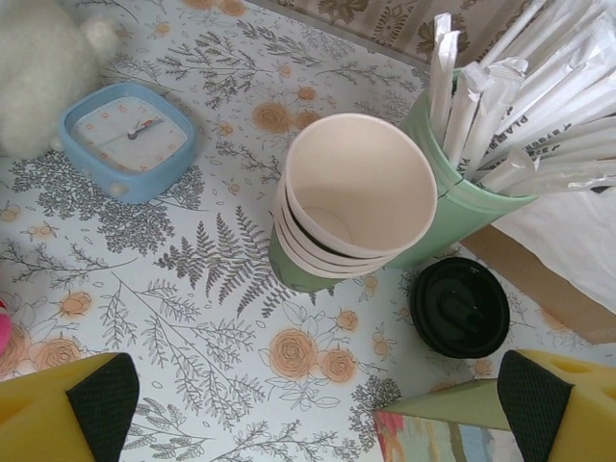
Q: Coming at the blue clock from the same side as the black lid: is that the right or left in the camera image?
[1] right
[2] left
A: [1] right
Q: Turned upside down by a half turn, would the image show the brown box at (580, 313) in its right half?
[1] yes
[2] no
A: [2] no
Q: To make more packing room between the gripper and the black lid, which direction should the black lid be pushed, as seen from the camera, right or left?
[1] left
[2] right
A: [2] right
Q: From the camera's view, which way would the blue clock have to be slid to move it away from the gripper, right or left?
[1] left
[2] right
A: [1] left
